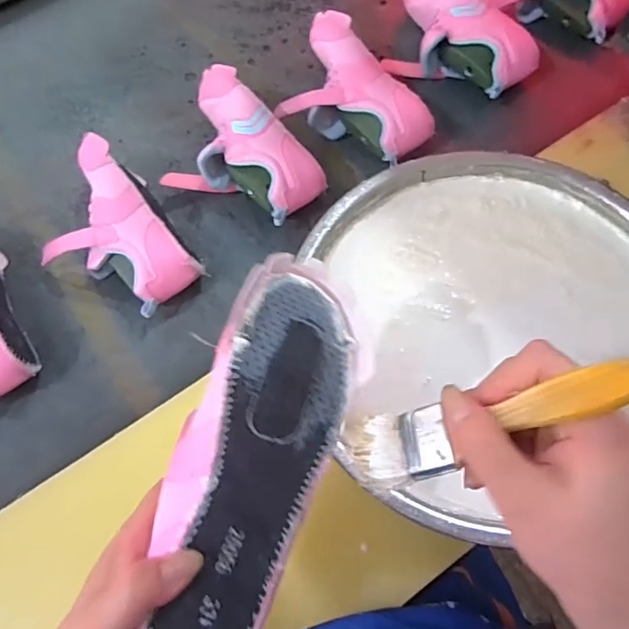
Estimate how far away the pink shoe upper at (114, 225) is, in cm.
61.1
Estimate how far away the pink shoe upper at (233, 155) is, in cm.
65.1
